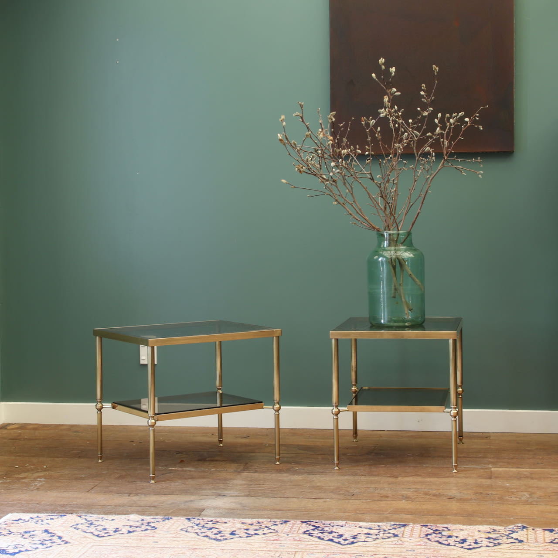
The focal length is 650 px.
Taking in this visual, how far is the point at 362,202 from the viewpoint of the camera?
2.99 meters

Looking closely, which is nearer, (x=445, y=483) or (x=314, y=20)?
(x=445, y=483)

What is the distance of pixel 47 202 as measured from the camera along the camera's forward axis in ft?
10.6

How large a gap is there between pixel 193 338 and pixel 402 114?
1.40 metres

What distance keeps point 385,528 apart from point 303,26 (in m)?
2.21

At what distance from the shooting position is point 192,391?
3.13m

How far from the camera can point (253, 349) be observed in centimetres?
310

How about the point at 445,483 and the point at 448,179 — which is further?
the point at 448,179

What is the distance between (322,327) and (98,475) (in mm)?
1191

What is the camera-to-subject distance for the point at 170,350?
3.16m

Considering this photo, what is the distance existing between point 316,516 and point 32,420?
1.83 meters

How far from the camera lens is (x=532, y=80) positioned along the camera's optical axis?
9.38 feet

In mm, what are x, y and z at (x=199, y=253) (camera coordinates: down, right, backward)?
(-124, -380, -3123)

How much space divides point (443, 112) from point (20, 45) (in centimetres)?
205

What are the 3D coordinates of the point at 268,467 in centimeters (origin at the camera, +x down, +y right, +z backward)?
(72, -4, -249)

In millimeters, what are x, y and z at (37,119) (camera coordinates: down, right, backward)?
(-781, -1183, -3205)

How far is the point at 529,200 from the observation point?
2887 mm

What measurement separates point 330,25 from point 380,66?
11.9 inches

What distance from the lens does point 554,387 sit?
289cm

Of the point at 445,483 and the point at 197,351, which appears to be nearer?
the point at 445,483

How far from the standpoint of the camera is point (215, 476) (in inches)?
94.6
